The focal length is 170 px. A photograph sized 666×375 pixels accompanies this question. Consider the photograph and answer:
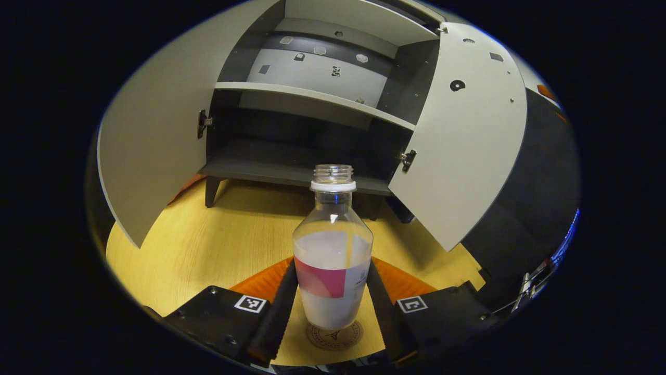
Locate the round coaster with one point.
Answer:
(333, 336)

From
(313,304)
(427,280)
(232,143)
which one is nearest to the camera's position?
(313,304)

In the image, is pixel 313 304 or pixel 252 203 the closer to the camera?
pixel 313 304

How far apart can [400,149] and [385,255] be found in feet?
0.913

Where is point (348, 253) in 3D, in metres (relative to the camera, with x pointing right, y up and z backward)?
(0.010, -0.045, -0.096)

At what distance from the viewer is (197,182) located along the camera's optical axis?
33.9 cm

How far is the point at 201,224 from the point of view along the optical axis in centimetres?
24.5

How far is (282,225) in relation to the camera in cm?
31.4

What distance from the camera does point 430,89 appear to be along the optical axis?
25.7 centimetres

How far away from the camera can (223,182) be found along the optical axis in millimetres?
375

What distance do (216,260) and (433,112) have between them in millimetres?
501

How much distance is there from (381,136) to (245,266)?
0.482 m

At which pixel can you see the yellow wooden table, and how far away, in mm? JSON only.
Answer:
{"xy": [218, 239], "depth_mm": 234}

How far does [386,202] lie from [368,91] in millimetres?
443

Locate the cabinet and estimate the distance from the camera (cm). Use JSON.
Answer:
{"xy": [312, 104], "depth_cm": 44.2}

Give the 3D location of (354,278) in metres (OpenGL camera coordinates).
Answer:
(0.015, -0.068, -0.097)

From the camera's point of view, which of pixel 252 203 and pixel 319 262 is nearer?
pixel 319 262

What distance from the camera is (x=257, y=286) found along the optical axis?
0.282 ft

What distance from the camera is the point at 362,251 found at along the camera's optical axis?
101 millimetres

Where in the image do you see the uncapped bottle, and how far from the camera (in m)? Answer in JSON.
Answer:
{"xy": [333, 260], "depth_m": 0.093}

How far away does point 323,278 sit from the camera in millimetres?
93
